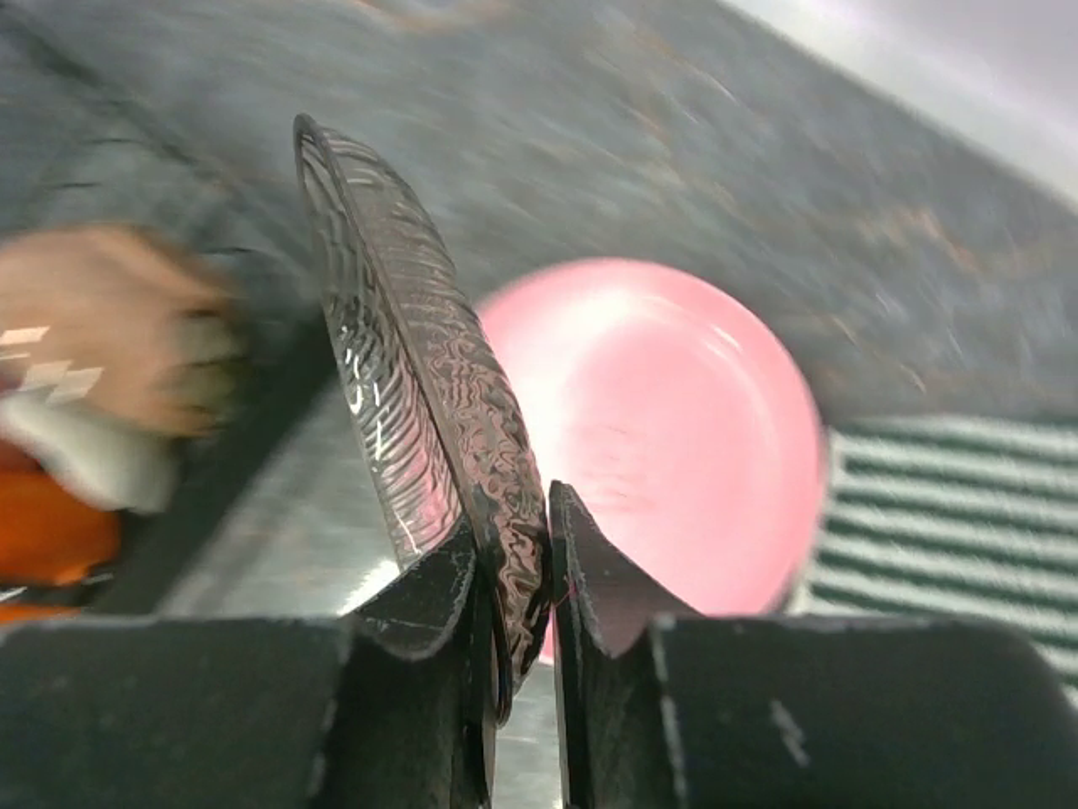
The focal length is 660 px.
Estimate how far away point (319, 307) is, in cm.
38.9
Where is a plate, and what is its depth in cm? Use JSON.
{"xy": [664, 403], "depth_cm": 33.7}
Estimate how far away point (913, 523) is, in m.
0.300
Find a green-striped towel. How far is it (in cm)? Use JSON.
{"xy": [952, 513], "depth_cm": 29.7}
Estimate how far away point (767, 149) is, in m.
0.349
